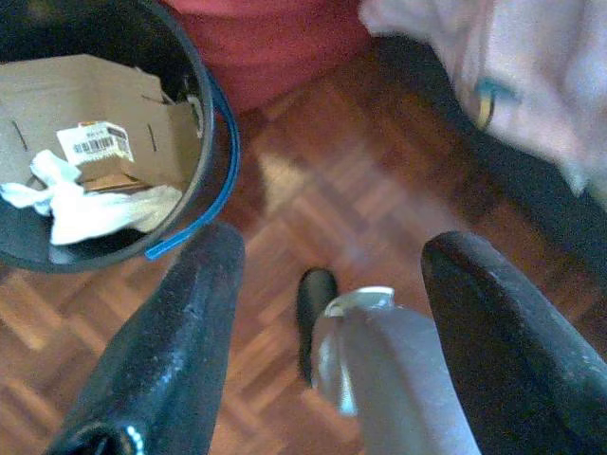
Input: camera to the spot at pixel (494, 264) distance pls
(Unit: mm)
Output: ~78 mm.
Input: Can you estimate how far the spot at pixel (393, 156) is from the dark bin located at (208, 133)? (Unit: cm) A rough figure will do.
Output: ~37 cm.
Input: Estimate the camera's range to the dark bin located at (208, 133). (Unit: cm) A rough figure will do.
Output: ~37 cm.
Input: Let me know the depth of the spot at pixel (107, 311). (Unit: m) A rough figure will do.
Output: ~0.65 m.
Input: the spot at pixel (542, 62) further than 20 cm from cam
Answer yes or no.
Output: Yes.
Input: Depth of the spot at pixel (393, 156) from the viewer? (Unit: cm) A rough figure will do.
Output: ~65 cm.
